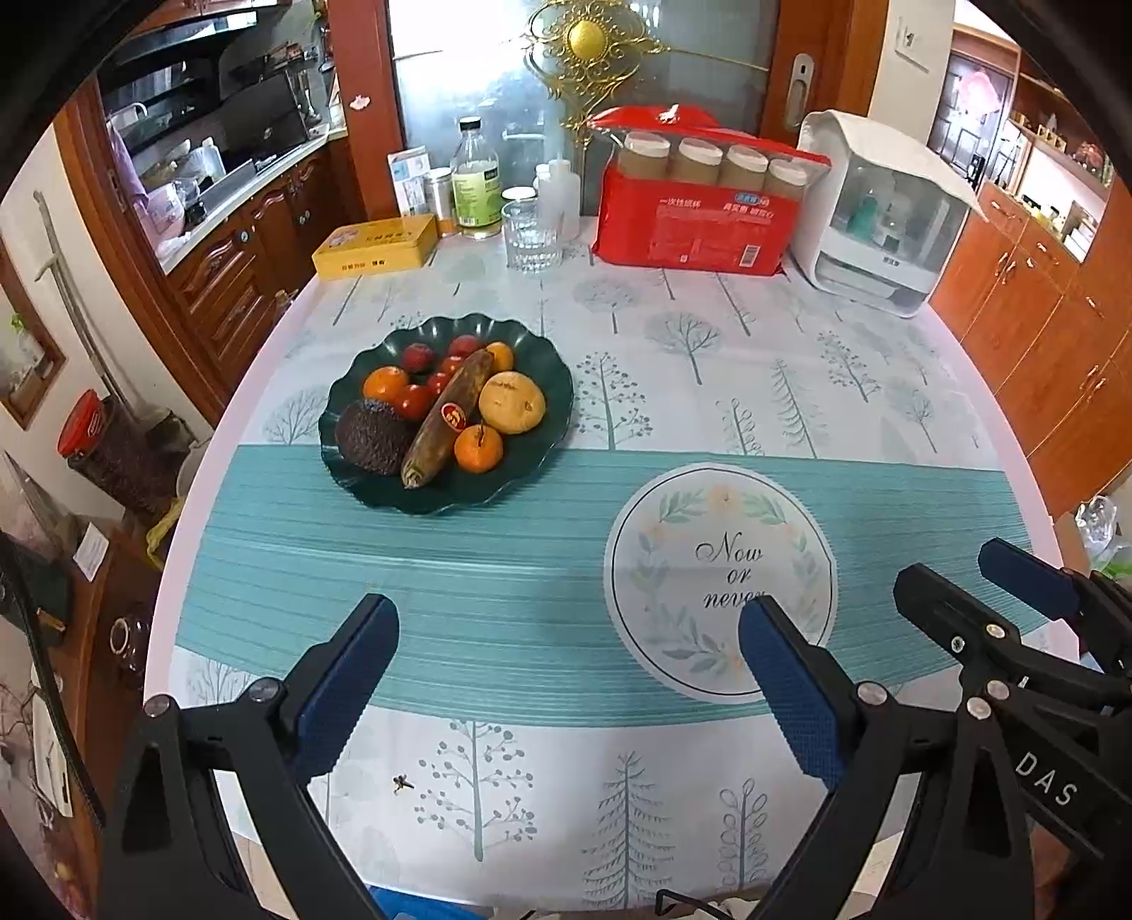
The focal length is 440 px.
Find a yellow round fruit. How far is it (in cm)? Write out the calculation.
Position in the image: (511, 404)
Edge pixels: (483, 386), (540, 423)
Apparent size = √((540 − 483)² + (423 − 386)²) = 68 px
True size ≈ 5.7 cm
Distance = focal length × true size / apparent size = 440 × 5.7 / 68 = 36.9 cm
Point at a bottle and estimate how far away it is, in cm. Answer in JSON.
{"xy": [476, 181], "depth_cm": 51.4}
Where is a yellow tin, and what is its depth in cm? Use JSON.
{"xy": [376, 245], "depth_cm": 51.7}
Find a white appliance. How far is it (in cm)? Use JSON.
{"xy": [885, 213], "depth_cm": 41.4}
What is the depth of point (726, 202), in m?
0.44
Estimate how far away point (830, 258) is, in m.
0.50
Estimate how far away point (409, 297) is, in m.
0.51
